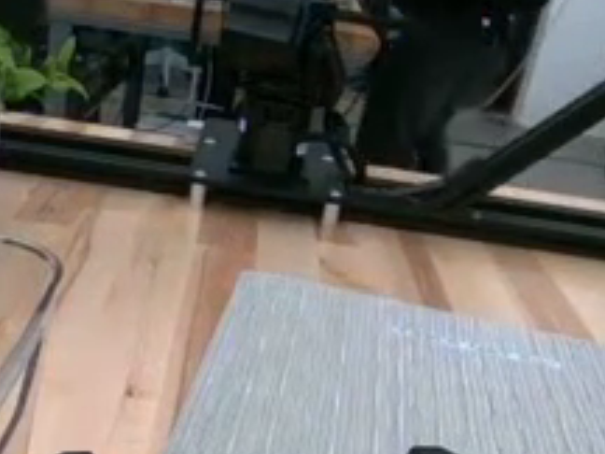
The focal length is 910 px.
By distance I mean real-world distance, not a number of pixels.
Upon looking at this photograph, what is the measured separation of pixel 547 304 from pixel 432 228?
0.14 m

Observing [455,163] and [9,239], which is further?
[455,163]

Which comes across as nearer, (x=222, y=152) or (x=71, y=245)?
(x=71, y=245)

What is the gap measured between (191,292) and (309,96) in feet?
0.72

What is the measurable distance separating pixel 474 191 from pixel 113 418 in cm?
45.0

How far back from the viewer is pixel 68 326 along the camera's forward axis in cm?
48.9

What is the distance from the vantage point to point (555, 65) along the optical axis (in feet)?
13.90

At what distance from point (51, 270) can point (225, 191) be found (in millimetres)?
231

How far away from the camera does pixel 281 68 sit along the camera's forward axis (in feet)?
2.28

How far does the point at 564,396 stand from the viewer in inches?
20.86

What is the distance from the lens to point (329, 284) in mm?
623

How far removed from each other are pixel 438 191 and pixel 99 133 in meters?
0.30

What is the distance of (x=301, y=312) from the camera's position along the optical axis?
56.8 centimetres

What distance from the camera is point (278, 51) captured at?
678 millimetres

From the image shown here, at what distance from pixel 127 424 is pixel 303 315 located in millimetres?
179

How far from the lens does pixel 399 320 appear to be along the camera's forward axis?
58.3 centimetres

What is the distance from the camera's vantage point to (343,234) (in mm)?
724

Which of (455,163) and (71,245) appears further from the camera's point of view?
(455,163)

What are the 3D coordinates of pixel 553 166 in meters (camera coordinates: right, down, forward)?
(0.232, -0.054, 0.909)

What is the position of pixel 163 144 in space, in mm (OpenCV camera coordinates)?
(-127, -74, 824)

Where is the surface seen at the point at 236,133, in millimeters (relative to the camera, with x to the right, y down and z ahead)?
(-61, -81, 815)
